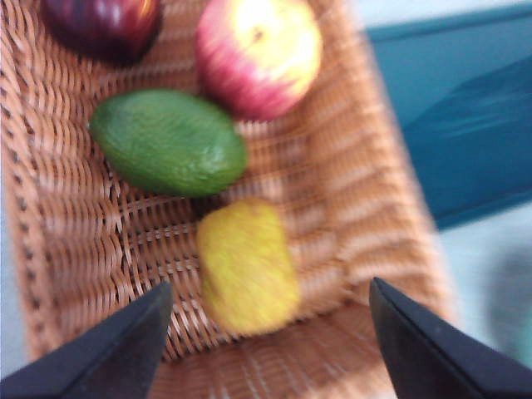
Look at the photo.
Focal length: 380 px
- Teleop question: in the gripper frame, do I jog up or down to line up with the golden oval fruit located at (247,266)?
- down
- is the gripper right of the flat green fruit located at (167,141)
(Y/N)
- Y
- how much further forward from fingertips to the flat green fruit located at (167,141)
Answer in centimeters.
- approximately 8.3 centimeters
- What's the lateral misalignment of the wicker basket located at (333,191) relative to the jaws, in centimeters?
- right 3.8 centimeters
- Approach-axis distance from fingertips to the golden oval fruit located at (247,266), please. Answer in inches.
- approximately 2.3 inches
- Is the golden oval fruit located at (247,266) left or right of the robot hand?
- left
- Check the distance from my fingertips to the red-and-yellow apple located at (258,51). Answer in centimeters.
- approximately 12.5 centimeters
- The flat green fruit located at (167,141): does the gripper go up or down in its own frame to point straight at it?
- up
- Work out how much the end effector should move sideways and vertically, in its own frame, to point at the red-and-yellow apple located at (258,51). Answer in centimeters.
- left 0.8 centimeters and up 7.5 centimeters
